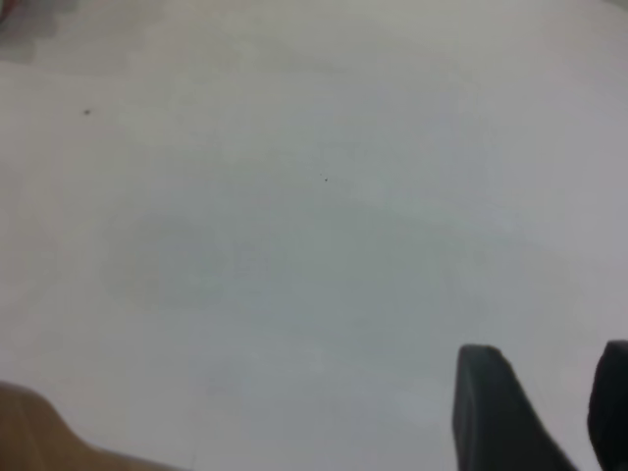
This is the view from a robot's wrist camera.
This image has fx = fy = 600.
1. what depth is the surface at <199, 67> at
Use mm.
about 595 mm
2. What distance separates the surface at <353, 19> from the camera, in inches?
about 25.6 in
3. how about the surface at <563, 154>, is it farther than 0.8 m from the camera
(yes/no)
no
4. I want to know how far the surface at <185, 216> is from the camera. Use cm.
about 50.2 cm
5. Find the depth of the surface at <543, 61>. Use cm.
about 64.0 cm
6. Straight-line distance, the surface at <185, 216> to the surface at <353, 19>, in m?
about 0.306 m
